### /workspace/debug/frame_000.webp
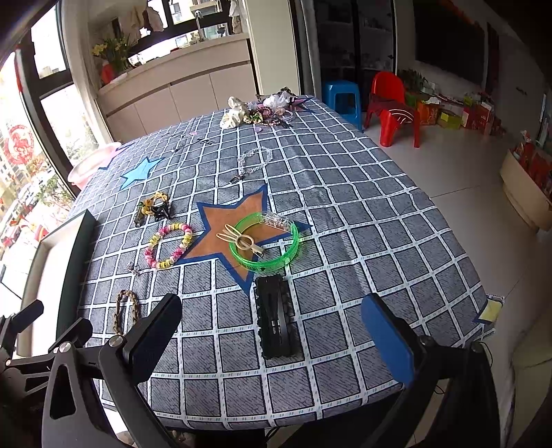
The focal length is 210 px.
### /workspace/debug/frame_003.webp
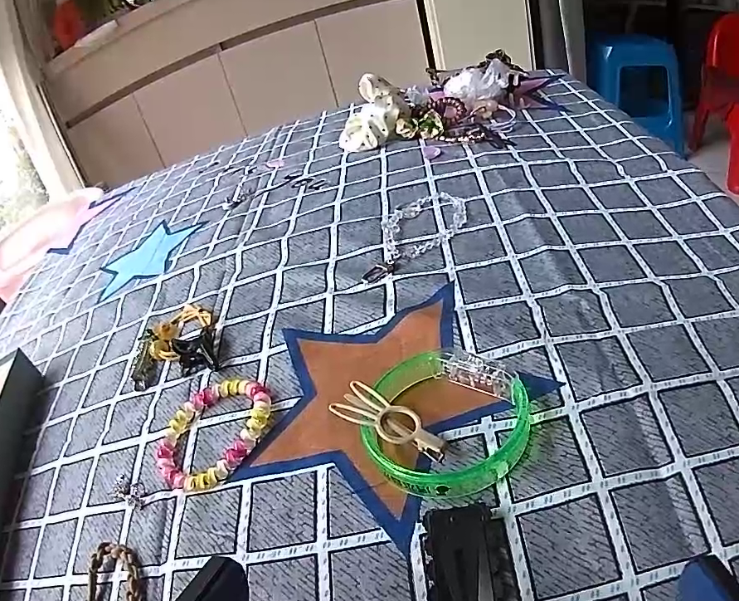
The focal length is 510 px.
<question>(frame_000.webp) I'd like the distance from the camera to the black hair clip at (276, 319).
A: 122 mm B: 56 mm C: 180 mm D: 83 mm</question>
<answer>C: 180 mm</answer>
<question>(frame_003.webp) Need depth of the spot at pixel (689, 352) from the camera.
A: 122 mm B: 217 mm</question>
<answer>B: 217 mm</answer>
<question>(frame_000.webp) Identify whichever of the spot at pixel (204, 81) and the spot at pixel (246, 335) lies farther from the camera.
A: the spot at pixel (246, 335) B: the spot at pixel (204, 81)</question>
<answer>B: the spot at pixel (204, 81)</answer>
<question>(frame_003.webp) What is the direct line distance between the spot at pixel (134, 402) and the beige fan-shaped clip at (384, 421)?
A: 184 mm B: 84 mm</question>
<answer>A: 184 mm</answer>
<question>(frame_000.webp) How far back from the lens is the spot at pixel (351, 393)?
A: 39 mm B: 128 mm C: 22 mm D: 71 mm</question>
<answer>B: 128 mm</answer>
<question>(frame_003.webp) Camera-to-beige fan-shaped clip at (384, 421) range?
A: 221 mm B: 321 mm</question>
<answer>A: 221 mm</answer>
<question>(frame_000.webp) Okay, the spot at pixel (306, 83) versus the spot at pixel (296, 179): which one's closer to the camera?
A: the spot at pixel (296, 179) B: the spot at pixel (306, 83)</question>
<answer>A: the spot at pixel (296, 179)</answer>
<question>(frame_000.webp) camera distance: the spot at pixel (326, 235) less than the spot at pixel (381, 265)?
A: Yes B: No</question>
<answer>B: No</answer>
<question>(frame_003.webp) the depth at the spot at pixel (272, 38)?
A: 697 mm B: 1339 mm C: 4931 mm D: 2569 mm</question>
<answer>B: 1339 mm</answer>
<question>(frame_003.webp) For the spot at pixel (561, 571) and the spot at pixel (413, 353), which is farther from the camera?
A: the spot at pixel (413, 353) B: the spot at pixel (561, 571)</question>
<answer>A: the spot at pixel (413, 353)</answer>
